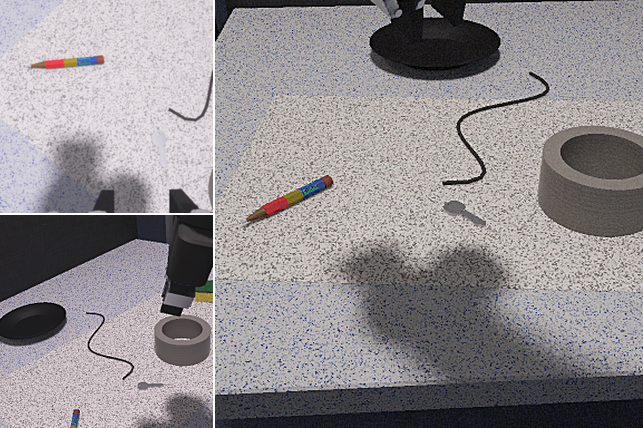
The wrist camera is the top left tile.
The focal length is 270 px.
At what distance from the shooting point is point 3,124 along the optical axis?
1.049 ft

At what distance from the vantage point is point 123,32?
36.1cm

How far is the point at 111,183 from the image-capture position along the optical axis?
31.7 cm

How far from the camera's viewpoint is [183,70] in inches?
14.08

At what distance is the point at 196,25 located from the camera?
375mm

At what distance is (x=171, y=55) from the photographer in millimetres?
361

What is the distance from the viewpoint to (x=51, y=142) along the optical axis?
0.320m

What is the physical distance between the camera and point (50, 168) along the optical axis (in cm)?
31.4

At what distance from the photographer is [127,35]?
36.1 centimetres
